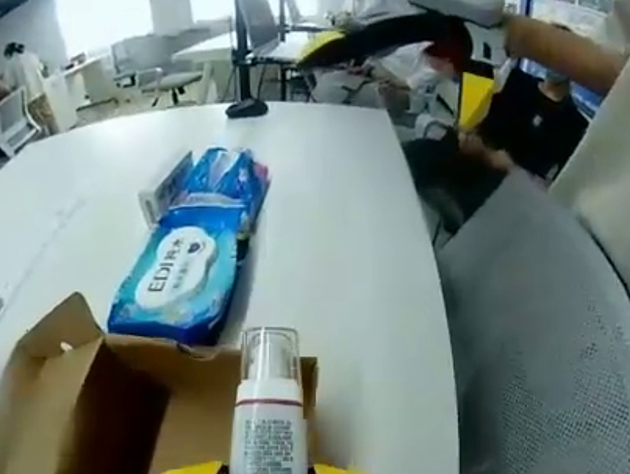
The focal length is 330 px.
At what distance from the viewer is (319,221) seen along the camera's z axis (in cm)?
43.3

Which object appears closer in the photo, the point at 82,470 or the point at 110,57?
the point at 82,470

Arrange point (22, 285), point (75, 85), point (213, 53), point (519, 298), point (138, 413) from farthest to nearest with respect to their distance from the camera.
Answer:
1. point (75, 85)
2. point (213, 53)
3. point (22, 285)
4. point (519, 298)
5. point (138, 413)

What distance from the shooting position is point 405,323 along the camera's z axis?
0.319 meters

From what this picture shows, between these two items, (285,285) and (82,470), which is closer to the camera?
(82,470)

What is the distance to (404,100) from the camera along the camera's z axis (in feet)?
5.284

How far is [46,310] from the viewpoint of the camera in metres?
0.304

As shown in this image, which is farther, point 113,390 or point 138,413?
point 138,413

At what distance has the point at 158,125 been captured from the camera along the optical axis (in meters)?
0.722

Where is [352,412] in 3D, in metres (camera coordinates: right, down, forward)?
(0.035, 0.144, 0.247)

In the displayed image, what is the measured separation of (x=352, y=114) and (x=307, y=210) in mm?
411

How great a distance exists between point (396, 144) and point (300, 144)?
0.624ft

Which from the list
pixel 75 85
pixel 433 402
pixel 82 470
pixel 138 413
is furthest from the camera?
pixel 75 85

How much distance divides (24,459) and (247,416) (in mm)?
234

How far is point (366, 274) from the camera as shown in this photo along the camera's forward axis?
0.365m

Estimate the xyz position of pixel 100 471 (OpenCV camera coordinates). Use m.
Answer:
(-0.148, 0.157, 0.149)

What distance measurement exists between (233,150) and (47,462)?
42.5 cm

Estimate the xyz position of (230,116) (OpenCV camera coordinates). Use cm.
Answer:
(-18.5, -29.2, 72.5)

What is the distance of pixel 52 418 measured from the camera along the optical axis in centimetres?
15.2

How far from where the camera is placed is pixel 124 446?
0.596ft

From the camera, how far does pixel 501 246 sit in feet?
1.059

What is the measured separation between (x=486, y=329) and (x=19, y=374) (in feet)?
1.620

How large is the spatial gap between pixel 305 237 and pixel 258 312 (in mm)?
123
